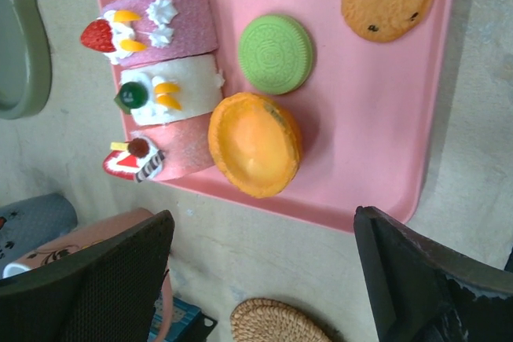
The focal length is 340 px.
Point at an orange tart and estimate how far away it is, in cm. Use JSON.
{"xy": [255, 145], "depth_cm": 20.1}
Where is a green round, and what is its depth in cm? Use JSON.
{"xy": [276, 54], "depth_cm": 18.8}
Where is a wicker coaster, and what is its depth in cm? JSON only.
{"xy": [279, 322], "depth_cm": 26.7}
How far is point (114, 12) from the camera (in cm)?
17.3
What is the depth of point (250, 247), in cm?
26.9
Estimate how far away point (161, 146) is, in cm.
20.1
